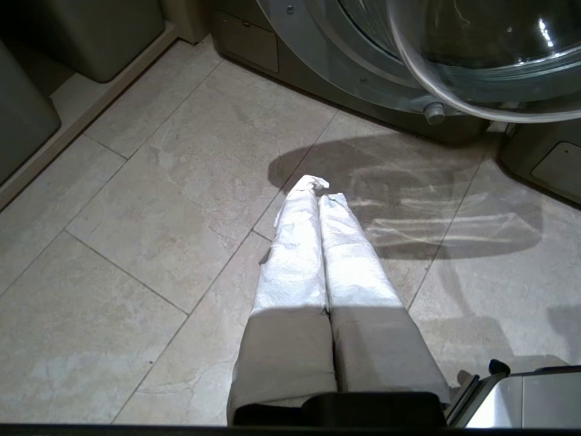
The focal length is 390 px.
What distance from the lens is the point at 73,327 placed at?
28.06 inches

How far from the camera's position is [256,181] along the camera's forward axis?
2.778ft

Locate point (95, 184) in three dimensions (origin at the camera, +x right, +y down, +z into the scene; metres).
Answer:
(-0.425, -0.072, 0.850)

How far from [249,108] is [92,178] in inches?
15.14

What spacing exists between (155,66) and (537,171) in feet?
2.972

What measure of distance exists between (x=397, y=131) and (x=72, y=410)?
0.824 m

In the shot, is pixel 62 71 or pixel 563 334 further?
pixel 62 71

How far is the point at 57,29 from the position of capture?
809 mm

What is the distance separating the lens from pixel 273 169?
0.858m

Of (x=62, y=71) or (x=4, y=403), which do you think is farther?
(x=62, y=71)

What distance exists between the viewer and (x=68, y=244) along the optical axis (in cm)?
78.8

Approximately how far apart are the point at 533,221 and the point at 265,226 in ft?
1.713

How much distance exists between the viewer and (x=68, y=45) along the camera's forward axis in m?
0.843

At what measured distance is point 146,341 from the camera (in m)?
0.698

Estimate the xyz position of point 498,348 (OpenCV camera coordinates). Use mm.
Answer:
(350, 220, 677)

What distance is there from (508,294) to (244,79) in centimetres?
74.3

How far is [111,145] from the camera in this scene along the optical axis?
0.900 metres

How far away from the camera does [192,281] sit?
0.747 meters

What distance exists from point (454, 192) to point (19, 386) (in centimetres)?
88.8

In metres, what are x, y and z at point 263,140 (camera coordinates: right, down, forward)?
(-0.063, -0.175, 0.895)
